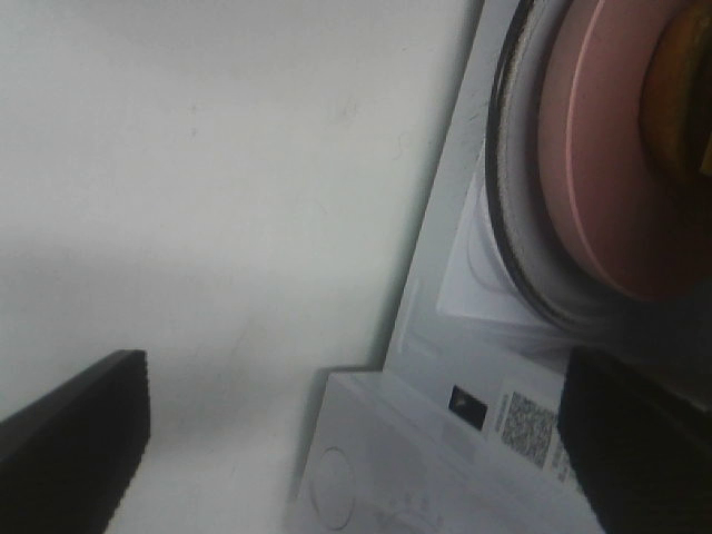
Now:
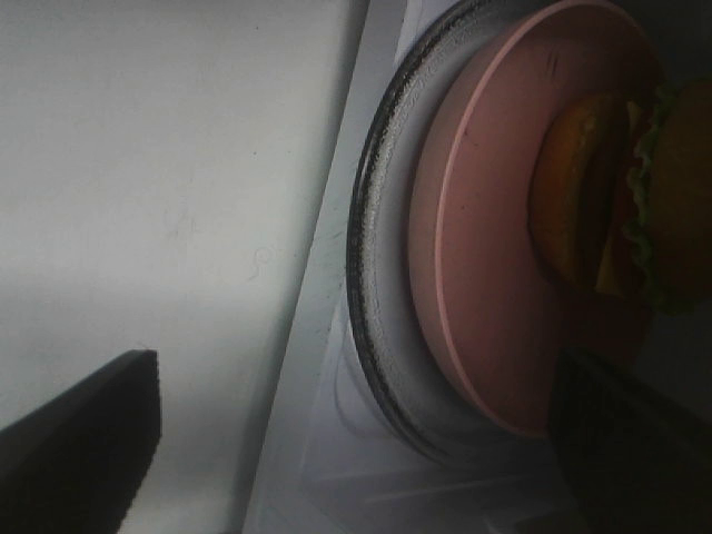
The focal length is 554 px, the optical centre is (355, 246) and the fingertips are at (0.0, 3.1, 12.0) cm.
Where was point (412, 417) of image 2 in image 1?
[531, 278]
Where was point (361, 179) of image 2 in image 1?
[501, 65]
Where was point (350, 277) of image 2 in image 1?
[490, 142]
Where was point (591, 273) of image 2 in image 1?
[697, 154]
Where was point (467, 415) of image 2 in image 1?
[577, 291]
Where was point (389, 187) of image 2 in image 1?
[524, 74]
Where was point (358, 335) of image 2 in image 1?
[491, 195]
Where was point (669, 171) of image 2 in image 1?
out of view
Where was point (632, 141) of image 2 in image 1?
out of view
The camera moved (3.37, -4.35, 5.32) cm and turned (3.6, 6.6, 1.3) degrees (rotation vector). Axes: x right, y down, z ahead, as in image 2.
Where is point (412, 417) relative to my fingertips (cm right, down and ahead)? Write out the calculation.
Same point in image 1: (531, 278)
Lens distortion: small
Without the rotation = (531, 278) rotated by (-3.6, -6.6, -1.3) degrees = (465, 308)
Shift in y = 308 - 417 = -109 px
Pixels from centre = 308 - 246 = 62 px
Depth = (focal length × move down - pixels from centre × move ahead) / shift = (554 × (-4.35) - 62 × 5.32) / (-109) = (-2409.9 - 329.84) / (-109) = -2739.74 / (-109) = 25.1 cm
Right of the camera = (x - centre x) × depth / focal length = (412 - 355) × 25.1 / 554 = 2.6 cm
Down from the camera = (y - centre y) × depth / focal length = (417 - 246) × 25.1 / 554 = 7.7 cm
From the fingertips = (right, down, depth) - fingertips = (2.6, 7.7, 25.1) - (0.0, 3.1, 12.0) = (2.6, 4.6, 13.1) cm
Would closing now pinch that exact spot? no
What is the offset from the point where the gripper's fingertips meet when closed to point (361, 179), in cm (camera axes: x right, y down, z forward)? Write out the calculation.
Same point in image 1: (501, 65)
Lens distortion: small
Without the rotation = (501, 65) rotated by (-3.6, -6.6, -1.3) degrees = (429, 104)
Shift in y = 104 - 179 = -75 px
Pixels from centre = 104 - 246 = -142 px
Depth = (focal length × move down - pixels from centre × move ahead) / shift = (554 × (-4.35) - (-142) × 5.32) / (-75) = (-2409.9 - (-755.44)) / (-75) = -1654.46 / (-75) = 22.1 cm
Right of the camera = (x - centre x) × depth / focal length = (361 - 355) × 22.1 / 554 = 0.2 cm
Down from the camera = (y - centre y) × depth / focal length = (179 - 246) × 22.1 / 554 = -2.7 cm
From the fingertips = (right, down, depth) - fingertips = (0.2, -2.7, 22.1) - (0.0, 3.1, 12.0) = (0.2, -5.8, 10.1) cm
Would closing now pinch that exact spot? no
